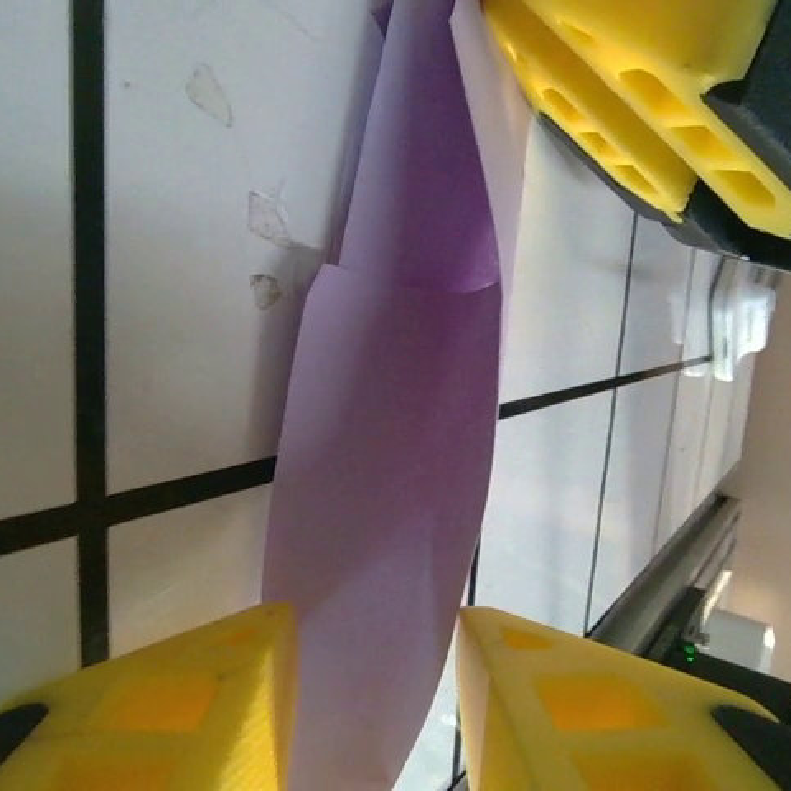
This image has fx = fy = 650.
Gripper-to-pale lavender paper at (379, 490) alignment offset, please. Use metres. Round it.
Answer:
0.00 m right, 0.01 m up
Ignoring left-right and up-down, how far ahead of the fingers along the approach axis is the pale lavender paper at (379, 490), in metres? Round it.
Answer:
approx. 0.02 m
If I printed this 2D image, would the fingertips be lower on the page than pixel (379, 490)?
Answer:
yes
